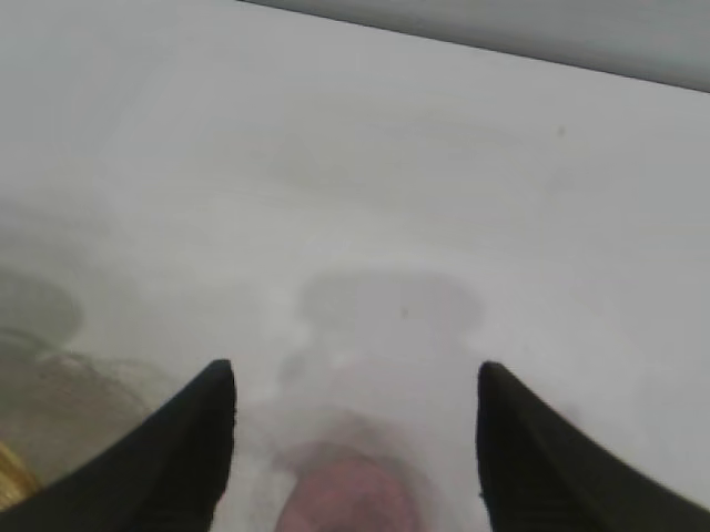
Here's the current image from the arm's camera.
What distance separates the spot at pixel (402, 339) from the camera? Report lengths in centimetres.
26.6 centimetres from the camera.

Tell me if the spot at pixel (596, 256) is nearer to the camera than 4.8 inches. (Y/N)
N

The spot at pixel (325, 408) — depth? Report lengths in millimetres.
Roughly 262 millimetres.

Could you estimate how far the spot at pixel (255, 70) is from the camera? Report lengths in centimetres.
Estimated at 32.4 centimetres.

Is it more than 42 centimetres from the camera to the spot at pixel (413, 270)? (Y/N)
N

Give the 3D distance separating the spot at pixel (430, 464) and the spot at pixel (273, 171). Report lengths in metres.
That's roughly 0.161 metres.

